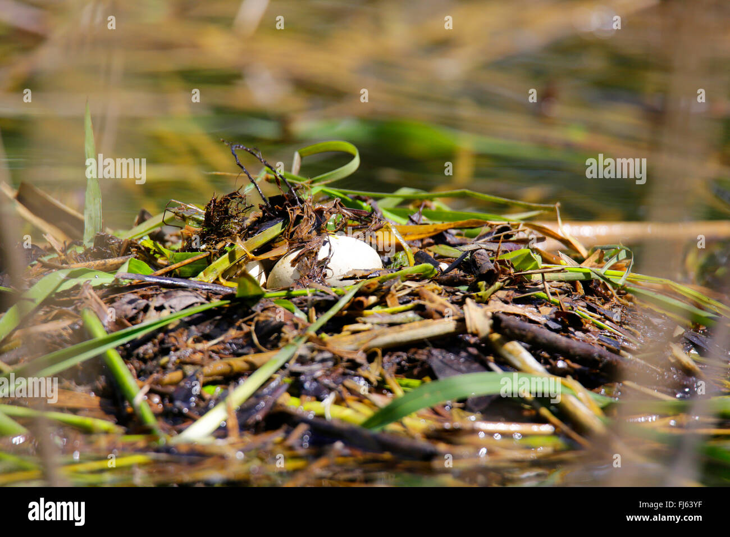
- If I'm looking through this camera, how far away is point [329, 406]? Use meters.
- 0.280 m
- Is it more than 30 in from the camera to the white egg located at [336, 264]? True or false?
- false
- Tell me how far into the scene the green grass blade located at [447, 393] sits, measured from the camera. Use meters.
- 0.267 m
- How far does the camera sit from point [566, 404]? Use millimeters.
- 279 mm
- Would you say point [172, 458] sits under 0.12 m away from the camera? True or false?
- false
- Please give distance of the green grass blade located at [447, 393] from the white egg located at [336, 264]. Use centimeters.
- 10.0 cm
